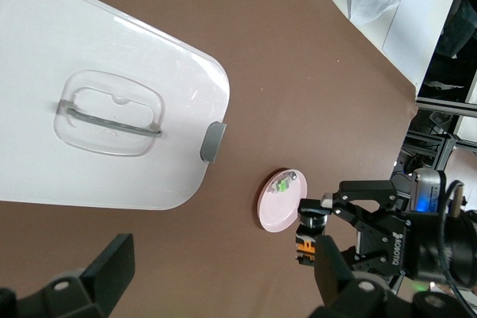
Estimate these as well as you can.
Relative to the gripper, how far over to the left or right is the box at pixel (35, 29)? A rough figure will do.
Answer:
20 cm to the left
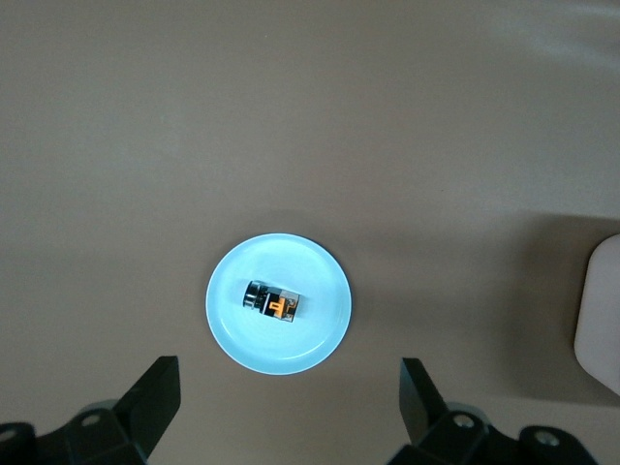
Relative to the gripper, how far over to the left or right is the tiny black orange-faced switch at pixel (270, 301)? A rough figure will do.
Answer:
4 cm to the left
